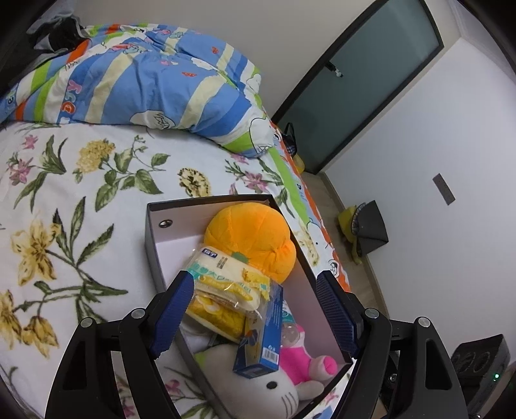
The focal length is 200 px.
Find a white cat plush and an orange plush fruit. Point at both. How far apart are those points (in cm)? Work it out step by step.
White cat plush: at (258, 389), depth ≈ 15.3 cm
Orange plush fruit: at (255, 238), depth ≈ 26.8 cm
Difference in the image plane ≈ 15.6 cm
Depth difference = 26.8 − 15.3 = 11.5 cm
Total distance = √(difference in the image plane² + depth difference²) = √(15.6² + 11.5²) = 19.4 cm
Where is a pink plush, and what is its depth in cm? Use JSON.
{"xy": [300, 357], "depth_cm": 23.6}
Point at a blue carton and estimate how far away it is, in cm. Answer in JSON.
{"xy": [261, 338], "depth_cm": 17.5}
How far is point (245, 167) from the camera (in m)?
0.523
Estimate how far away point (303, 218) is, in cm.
53.8
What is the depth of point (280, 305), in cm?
23.5
